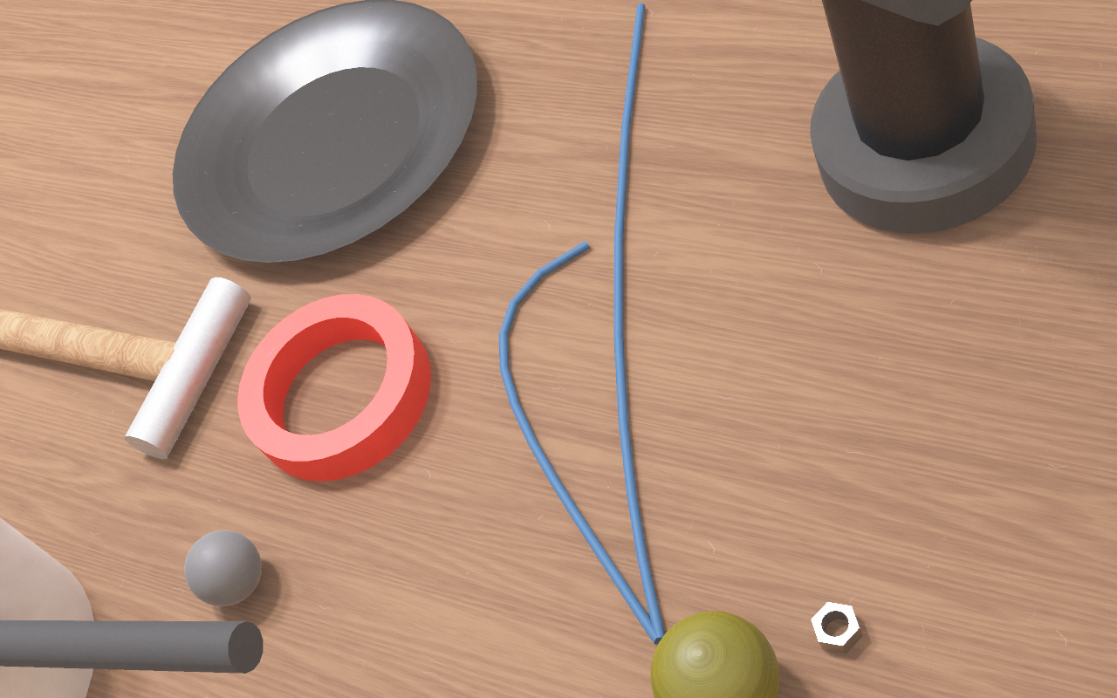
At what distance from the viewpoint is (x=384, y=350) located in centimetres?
86.2

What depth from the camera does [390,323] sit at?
0.84 m

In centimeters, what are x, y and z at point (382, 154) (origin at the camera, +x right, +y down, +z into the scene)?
(-11.0, -12.2, 94.1)

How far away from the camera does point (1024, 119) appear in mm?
760

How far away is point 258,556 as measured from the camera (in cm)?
79.1

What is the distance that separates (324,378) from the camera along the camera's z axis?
2.839 feet

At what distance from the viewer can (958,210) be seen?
2.508 ft

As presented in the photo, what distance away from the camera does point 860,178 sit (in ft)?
2.53

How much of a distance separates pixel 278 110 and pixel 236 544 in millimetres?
338

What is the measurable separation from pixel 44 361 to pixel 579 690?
437 millimetres

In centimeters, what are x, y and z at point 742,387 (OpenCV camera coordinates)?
(9.4, 2.0, 77.0)

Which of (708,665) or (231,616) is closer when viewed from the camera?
(708,665)

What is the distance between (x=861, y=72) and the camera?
72.5 cm

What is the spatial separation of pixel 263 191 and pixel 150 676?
0.32 meters

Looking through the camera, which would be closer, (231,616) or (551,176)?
(231,616)

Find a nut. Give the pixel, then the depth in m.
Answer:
(828, 617), 0.684 m

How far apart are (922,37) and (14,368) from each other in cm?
59.6

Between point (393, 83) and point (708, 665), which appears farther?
point (393, 83)

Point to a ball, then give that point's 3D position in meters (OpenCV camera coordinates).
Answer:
(222, 568), at (-0.173, 0.113, 0.773)
